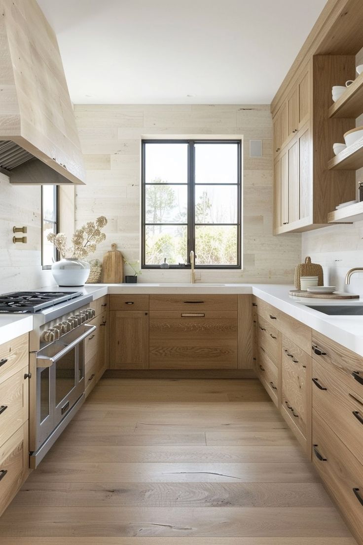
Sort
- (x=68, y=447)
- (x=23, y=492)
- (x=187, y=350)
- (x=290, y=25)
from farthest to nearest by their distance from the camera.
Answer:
(x=187, y=350) > (x=290, y=25) > (x=68, y=447) > (x=23, y=492)

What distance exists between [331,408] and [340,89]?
2.06 metres

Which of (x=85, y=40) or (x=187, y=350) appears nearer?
(x=85, y=40)

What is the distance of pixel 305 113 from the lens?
3127 mm

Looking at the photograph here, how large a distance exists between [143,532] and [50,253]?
2.85 meters

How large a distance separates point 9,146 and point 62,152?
0.32 metres

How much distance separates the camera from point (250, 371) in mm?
3816

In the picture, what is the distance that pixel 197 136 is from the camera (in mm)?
4332

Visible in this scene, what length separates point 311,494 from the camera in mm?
1891

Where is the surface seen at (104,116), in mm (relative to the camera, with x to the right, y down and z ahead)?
(-830, -1684, 4266)

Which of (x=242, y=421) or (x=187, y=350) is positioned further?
(x=187, y=350)

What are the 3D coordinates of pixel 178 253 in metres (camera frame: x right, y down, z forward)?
(-0.03, -0.21, 4.45)

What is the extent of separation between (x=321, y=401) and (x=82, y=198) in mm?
3305

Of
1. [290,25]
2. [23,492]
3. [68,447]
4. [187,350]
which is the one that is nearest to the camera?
[23,492]

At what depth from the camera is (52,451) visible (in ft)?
7.64

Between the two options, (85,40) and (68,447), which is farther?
(85,40)

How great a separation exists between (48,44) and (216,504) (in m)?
2.88

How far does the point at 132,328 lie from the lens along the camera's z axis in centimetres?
372

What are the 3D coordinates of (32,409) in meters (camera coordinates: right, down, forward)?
(-0.74, 0.68, 1.95)

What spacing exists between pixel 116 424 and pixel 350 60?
313cm

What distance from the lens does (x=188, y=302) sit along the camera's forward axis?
3.70m

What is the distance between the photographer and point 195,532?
164cm

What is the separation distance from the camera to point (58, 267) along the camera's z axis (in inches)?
135
